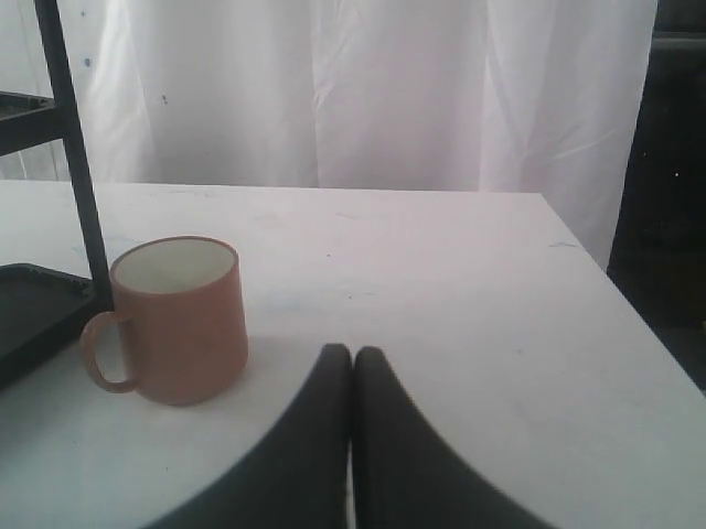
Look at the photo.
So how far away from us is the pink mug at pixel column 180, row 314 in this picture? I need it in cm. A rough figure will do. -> roughly 33 cm
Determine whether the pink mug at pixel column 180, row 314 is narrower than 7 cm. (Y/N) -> N
